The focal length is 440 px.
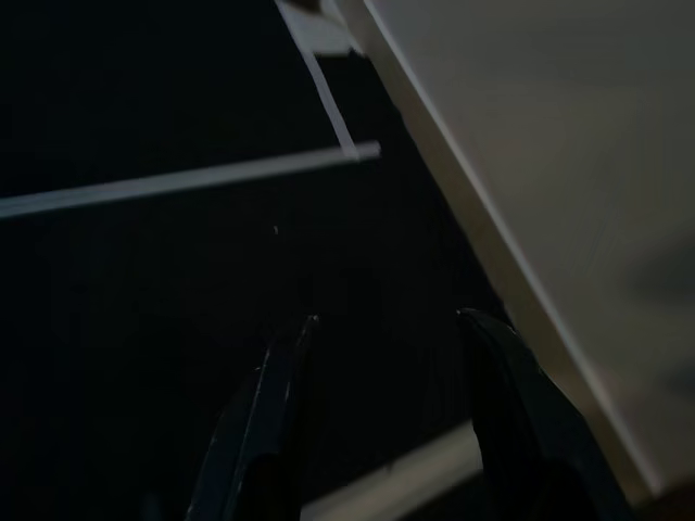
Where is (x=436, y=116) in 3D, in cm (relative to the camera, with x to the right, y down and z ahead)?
(20.8, -32.4, 103.5)

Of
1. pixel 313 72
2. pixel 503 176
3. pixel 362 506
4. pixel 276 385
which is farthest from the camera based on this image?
pixel 313 72

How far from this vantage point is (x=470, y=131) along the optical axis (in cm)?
96.2

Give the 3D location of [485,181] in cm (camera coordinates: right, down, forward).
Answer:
(29.9, -15.8, 95.4)

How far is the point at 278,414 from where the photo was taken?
7.2cm

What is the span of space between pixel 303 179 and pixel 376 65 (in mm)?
449

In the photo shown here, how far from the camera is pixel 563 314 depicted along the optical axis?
865 millimetres

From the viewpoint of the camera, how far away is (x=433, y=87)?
1027mm

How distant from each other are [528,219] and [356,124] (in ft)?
1.537

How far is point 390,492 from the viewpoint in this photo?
2.424ft

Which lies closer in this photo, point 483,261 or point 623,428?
point 623,428

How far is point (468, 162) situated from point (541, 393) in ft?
3.172

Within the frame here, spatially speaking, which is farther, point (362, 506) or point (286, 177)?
point (286, 177)

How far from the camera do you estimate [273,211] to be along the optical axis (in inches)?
35.61

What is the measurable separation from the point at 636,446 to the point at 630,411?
0.212 feet

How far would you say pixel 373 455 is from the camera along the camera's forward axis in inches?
29.69

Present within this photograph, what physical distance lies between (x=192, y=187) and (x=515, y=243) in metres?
0.670

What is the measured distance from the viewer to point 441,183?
1.059 m

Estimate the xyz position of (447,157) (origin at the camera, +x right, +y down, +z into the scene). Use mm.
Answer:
(233, -225, 1022)

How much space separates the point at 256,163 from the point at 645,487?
3.191 ft

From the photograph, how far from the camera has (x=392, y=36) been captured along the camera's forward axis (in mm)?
1118

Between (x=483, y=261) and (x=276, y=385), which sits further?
(x=483, y=261)

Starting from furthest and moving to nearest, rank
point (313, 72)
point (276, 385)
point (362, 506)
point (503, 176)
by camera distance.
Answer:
point (313, 72)
point (503, 176)
point (362, 506)
point (276, 385)
